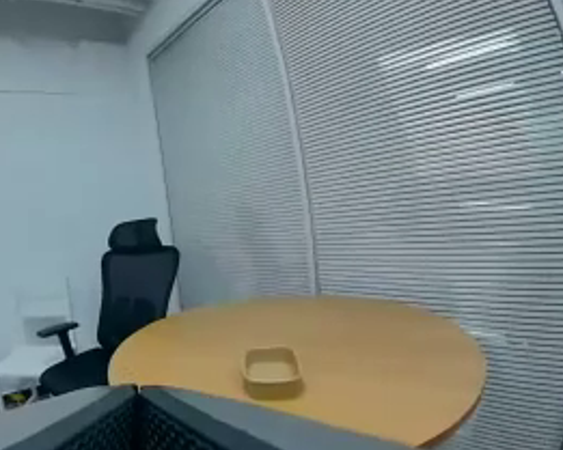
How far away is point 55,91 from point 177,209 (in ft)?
3.549

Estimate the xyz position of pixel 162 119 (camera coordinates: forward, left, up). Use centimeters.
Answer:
(190.4, 71.1, 67.9)

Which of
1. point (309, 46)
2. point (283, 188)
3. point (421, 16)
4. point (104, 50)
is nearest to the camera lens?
point (421, 16)

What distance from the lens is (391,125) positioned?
114.6 centimetres

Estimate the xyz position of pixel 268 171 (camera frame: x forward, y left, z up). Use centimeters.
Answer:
(149.1, 5.2, 24.1)

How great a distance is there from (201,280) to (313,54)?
1332 mm

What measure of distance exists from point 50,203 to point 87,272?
1.556 ft

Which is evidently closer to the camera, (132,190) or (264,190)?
(264,190)

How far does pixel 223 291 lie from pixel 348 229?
823 millimetres

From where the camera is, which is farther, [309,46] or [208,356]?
[309,46]

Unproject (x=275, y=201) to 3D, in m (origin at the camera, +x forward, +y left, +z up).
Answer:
(1.494, 0.026, 0.105)

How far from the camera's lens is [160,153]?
77.15 inches

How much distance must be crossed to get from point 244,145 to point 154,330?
954 mm

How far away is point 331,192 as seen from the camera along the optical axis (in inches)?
52.24

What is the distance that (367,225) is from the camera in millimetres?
1255

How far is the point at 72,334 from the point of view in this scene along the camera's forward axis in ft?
5.158

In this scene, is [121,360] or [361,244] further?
[361,244]

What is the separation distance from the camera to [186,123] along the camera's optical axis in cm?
177.4

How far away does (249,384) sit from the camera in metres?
0.622

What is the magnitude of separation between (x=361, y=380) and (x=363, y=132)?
838mm

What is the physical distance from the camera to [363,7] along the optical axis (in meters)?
1.108

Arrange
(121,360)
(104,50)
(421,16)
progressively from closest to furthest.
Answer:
(121,360) → (421,16) → (104,50)

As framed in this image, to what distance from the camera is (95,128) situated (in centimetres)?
172.8
